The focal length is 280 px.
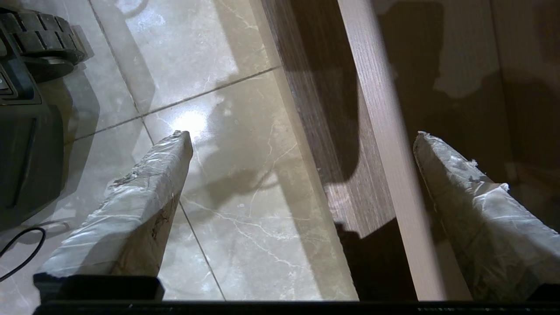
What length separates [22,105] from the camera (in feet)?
0.911

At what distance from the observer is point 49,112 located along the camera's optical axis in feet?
1.034

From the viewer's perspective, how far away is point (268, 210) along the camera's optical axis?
24.30 inches

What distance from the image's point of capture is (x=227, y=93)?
57.0cm

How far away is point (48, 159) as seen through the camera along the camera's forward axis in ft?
1.101

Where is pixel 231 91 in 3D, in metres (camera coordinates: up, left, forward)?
(0.135, 0.100, 0.570)

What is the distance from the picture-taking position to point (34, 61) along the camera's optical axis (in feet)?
1.003

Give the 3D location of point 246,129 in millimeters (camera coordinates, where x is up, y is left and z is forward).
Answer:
(58, 71, 584)

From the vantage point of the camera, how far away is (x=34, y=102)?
290 mm

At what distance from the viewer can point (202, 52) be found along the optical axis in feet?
1.807

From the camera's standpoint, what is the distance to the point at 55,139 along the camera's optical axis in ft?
1.106

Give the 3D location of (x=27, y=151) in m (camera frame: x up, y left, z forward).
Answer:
(0.007, 0.273, 0.300)
